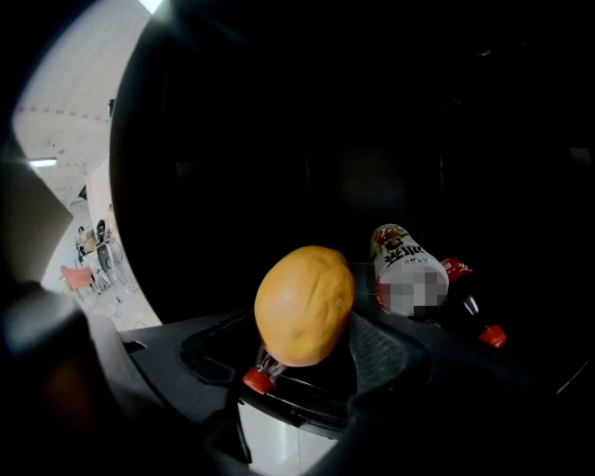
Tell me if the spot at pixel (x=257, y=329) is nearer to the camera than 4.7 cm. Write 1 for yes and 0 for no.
0
